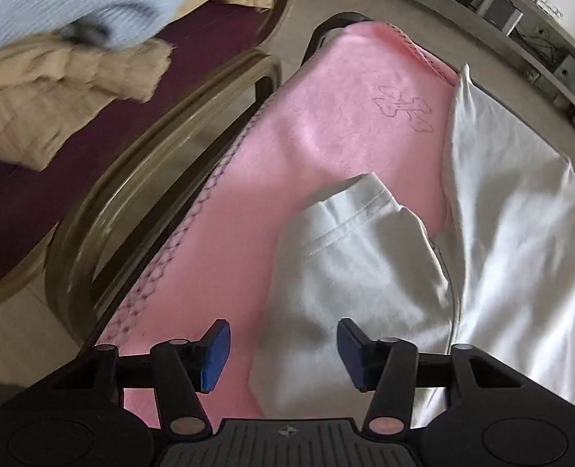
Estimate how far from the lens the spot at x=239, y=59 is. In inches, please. 10.0 in.
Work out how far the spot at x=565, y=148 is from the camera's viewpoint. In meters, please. 1.325 m.
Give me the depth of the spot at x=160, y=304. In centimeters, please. 15.9 cm.
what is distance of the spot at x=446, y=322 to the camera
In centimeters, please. 17.6 cm.
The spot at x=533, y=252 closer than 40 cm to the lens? Yes.
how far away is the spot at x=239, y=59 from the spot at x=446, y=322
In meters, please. 0.248 m.
